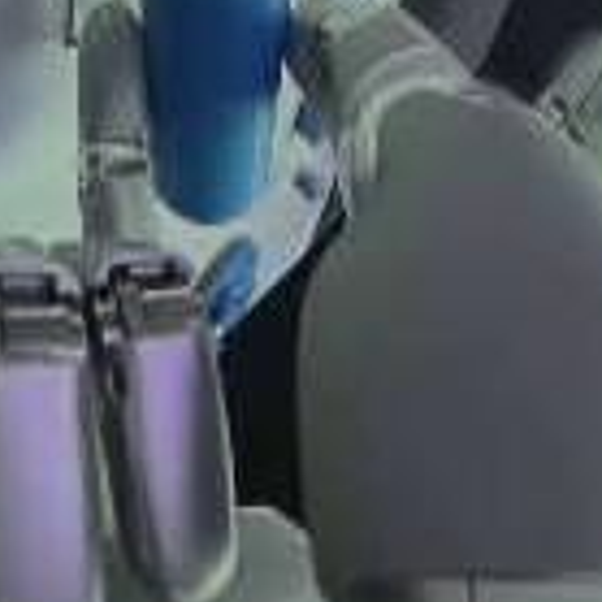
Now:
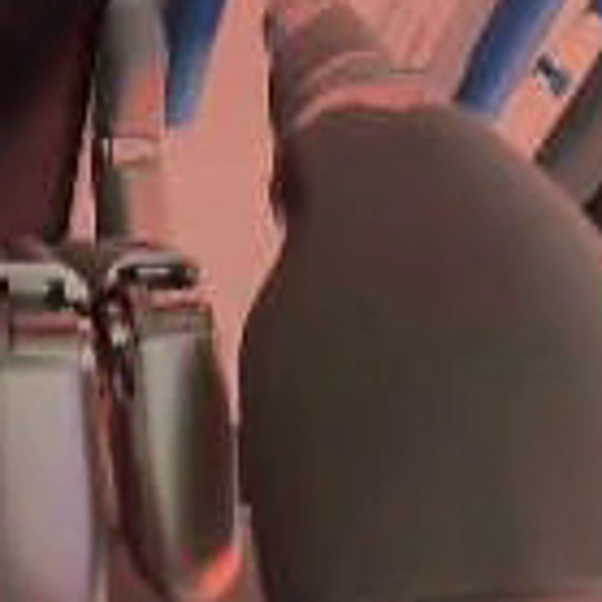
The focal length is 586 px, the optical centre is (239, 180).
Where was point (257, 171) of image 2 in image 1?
out of view
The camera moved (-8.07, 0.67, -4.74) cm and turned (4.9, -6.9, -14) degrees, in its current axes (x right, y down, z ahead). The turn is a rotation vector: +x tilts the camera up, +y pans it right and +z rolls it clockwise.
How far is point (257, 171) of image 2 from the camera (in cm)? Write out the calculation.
In image 1: out of view, so can't triangulate
Depth by eye ~ 21.6 cm
